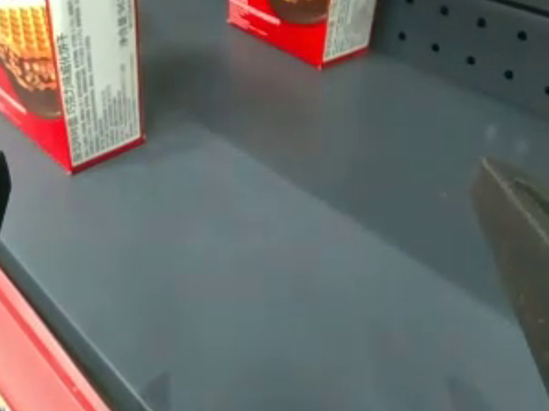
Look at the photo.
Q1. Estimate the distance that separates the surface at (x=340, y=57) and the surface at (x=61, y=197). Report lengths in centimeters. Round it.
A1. 20 centimeters

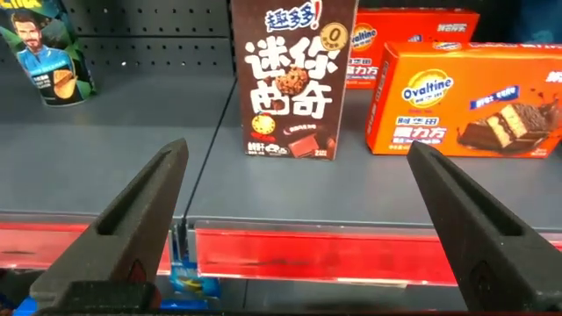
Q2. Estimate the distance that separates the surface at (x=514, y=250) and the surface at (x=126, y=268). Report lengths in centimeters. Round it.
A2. 10 centimeters

